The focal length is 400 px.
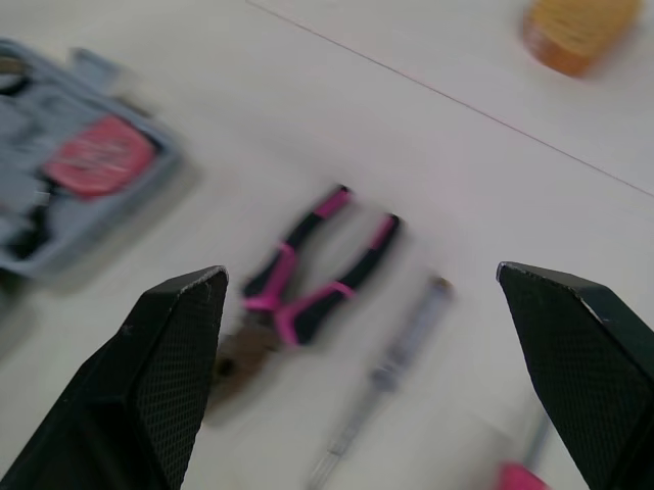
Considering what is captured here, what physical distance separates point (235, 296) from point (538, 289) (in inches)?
6.72

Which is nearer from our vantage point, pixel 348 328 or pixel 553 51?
pixel 348 328

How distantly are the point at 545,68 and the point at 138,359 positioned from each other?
39.2 centimetres

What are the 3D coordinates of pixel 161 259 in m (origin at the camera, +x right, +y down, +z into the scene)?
(-0.097, 0.009, 0.234)

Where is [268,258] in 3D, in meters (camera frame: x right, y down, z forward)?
(-0.035, 0.008, 0.234)

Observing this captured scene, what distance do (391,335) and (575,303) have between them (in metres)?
0.144

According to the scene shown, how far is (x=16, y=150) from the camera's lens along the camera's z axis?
26.7cm

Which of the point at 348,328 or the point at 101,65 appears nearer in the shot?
the point at 348,328

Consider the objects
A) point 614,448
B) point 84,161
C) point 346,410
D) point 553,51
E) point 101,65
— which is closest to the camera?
point 614,448

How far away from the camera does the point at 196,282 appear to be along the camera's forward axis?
3.32 inches

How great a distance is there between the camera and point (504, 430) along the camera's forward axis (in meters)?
0.191

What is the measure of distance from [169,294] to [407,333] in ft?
0.520

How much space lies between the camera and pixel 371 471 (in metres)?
0.183

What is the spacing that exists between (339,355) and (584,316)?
5.94 inches

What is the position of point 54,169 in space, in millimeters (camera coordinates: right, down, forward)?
(-166, -45, 241)

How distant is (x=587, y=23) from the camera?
33.8 cm

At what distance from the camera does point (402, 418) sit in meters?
0.194

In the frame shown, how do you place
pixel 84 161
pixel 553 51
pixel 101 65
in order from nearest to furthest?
pixel 84 161 < pixel 101 65 < pixel 553 51

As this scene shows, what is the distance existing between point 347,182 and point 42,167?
199 millimetres

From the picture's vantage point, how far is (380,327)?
0.704 ft

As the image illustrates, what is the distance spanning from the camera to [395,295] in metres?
0.224

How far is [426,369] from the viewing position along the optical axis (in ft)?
0.674

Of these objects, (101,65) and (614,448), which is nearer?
(614,448)
